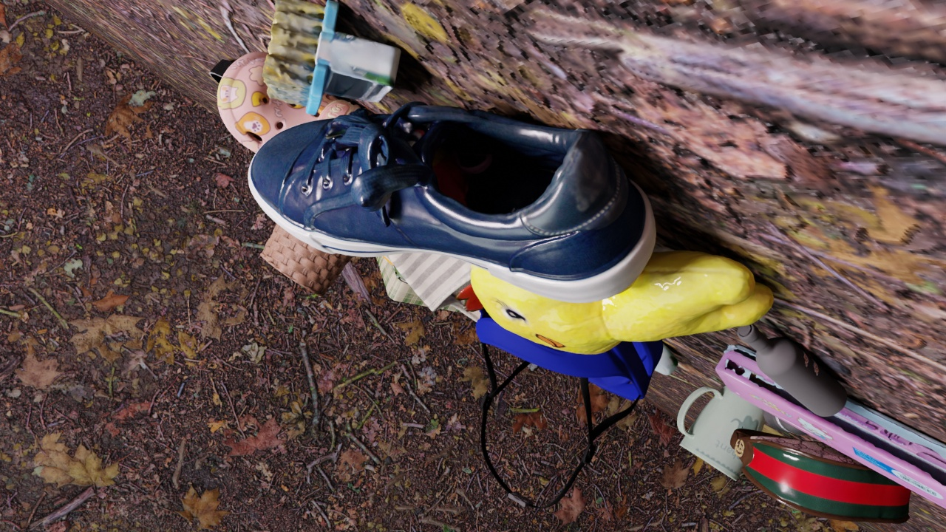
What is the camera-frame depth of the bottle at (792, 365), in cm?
49.1
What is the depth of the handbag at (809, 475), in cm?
64.6
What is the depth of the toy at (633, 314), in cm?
44.3
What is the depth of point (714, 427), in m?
0.864
